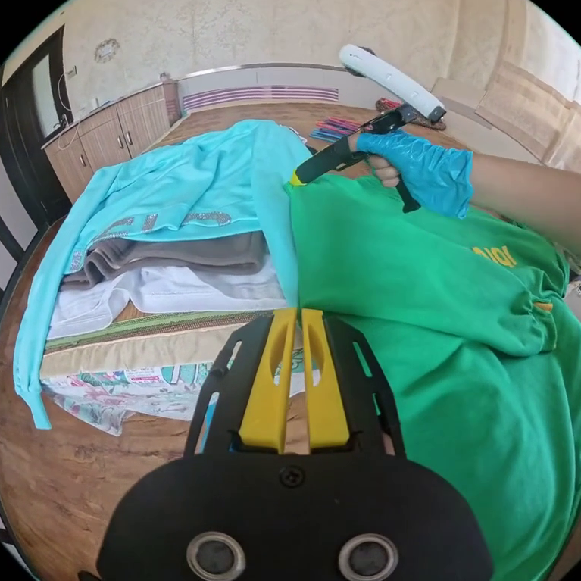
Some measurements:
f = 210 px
Prompt: Along the viewing direction, how far away is point (176, 243)?
Options: 30in | 17in | 52in | 9in
Response: 9in

Prompt: Estimate depth: point (364, 218).
Options: 10in | 42in | 86in | 21in
Response: 10in

Prompt: From the camera's point of view, how much farther is point (124, 207) than point (244, 254) in inches? Roughly is fine.
Response: 2in

Prompt: Estimate the camera's range to point (276, 323).
Options: 3in | 7in | 4in | 13in
Response: 4in

